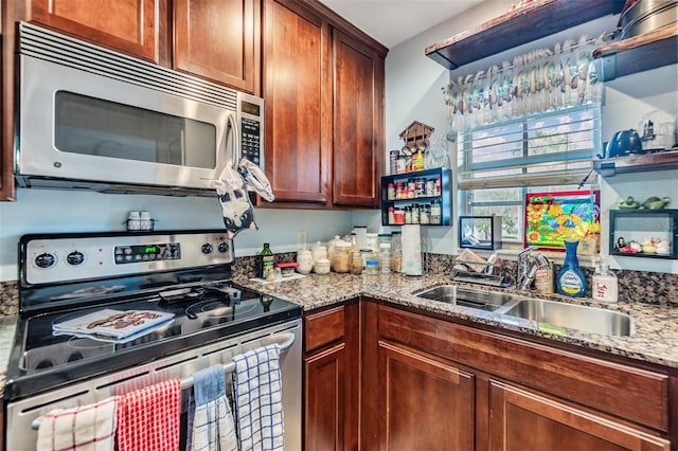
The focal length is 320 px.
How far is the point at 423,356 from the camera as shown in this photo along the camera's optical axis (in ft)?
4.41

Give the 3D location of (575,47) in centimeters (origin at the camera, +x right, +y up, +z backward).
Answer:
(106, 80, -143)

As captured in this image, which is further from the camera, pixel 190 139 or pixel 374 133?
pixel 374 133

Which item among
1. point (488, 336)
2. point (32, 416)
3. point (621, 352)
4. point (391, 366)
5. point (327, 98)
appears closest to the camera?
point (32, 416)

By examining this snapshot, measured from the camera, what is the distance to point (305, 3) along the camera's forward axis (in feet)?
5.66

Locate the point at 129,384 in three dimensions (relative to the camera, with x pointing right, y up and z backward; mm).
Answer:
(-554, -422, -843)

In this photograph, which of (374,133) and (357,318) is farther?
(374,133)

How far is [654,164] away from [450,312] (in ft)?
3.02

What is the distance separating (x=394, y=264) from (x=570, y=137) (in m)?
1.13

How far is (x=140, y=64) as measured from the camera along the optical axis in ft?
3.77

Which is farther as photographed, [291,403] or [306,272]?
[306,272]

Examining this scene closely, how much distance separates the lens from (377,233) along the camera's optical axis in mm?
2273

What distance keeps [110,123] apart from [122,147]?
0.28ft

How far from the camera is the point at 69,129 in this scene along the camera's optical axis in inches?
39.6

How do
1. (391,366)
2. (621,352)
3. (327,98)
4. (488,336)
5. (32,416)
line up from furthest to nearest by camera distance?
(327,98) → (391,366) → (488,336) → (621,352) → (32,416)

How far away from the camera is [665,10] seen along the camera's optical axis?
1.10m

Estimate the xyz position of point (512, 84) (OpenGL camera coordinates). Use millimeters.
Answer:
(881, 719, -1619)

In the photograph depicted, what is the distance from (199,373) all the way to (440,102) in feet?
6.20

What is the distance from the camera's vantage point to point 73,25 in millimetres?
1043

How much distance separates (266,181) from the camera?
1.41 metres

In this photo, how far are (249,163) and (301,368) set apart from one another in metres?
0.89

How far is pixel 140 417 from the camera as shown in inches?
31.5

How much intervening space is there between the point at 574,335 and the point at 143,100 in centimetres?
164
